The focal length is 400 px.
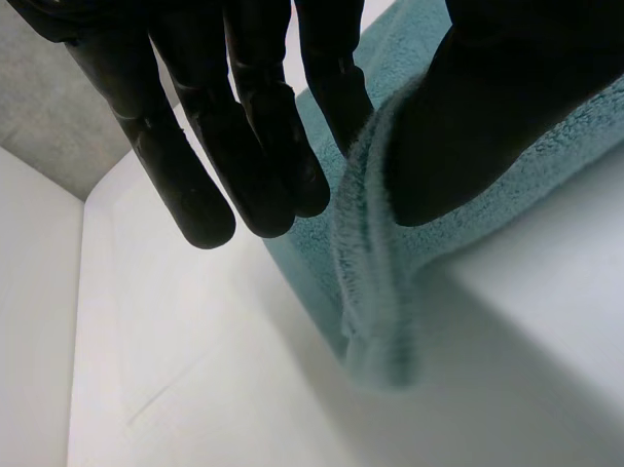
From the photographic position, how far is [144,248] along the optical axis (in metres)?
0.454

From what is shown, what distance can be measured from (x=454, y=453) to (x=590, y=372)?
66 millimetres

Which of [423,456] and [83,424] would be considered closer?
[423,456]

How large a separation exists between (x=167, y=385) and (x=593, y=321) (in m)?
0.273

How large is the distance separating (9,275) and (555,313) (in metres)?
0.496

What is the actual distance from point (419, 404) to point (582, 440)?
6.5cm

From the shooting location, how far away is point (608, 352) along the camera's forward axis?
0.534ft

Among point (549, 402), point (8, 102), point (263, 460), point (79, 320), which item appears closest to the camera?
point (549, 402)

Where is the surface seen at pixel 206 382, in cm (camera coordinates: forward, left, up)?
(27.5, 7.3, -10.3)

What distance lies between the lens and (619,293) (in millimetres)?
171

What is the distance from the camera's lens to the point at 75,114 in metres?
0.649

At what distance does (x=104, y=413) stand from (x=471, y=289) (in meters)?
0.298

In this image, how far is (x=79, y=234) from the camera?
59.6cm

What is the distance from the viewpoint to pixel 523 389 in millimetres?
171

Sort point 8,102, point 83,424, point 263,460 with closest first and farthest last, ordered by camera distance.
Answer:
point 263,460
point 83,424
point 8,102

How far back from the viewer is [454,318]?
20.2cm

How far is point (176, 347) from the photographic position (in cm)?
32.0

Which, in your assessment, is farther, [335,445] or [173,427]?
[173,427]

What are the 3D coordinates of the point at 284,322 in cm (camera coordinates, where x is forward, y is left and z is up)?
(26.5, 1.8, -5.9)

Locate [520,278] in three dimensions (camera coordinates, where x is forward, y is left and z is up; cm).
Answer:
(19.5, -10.2, -2.2)

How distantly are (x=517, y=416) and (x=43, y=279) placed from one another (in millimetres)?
494

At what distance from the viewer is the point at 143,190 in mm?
560

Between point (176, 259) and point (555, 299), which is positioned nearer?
point (555, 299)
